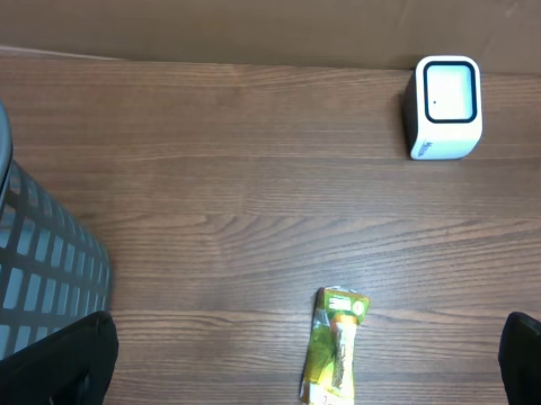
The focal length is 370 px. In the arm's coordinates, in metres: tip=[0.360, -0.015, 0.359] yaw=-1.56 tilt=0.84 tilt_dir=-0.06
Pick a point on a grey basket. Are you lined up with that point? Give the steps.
Grey basket: pixel (26, 275)
Where the gripper would land if lowered vertically: (278, 345)
Offset right in the image ≈ -0.185 m
Offset up in the image ≈ 0.043 m
Image right, in the arm's axes = (cos(yaw), sin(yaw)) = (cos(-1.56), sin(-1.56)) = (0.011, -1.000)
Image up, in the arm's axes = (-sin(yaw), cos(yaw)) = (1.000, 0.011)
Move = offset right × image right + offset up × image up = -0.185 × (0.011, -1.000) + 0.043 × (1.000, 0.011) = (0.041, 0.185) m
Goal = tip + move = (0.360, -0.015) + (0.041, 0.185) = (0.401, 0.170) m
Length of the move = √(0.041² + 0.185²) = 0.189 m
Lined up (within 0.02 m)? 0.189 ≥ 0.02, so no
